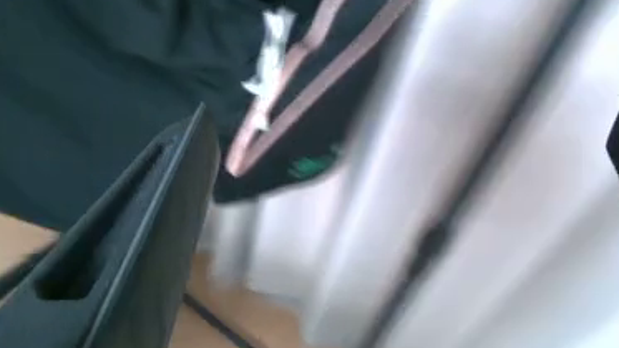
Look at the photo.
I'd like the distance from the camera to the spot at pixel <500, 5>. 0.558 m
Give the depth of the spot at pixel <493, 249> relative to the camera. 0.819 m
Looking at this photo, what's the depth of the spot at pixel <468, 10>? 0.587 m
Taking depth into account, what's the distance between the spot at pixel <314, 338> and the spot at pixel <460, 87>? 0.857 m
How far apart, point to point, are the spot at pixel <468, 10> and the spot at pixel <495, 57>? 0.062 m
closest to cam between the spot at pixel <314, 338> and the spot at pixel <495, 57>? The spot at pixel <495, 57>
